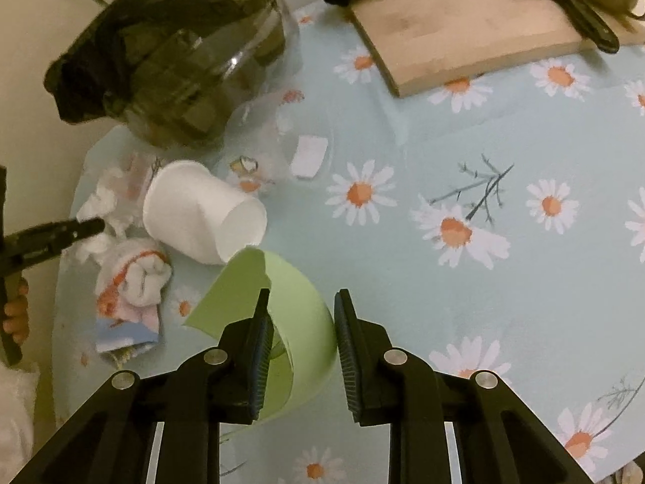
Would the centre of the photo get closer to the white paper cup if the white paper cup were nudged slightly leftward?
No.
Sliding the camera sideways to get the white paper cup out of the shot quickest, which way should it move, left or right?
Right.
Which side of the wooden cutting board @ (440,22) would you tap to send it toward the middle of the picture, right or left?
Right.
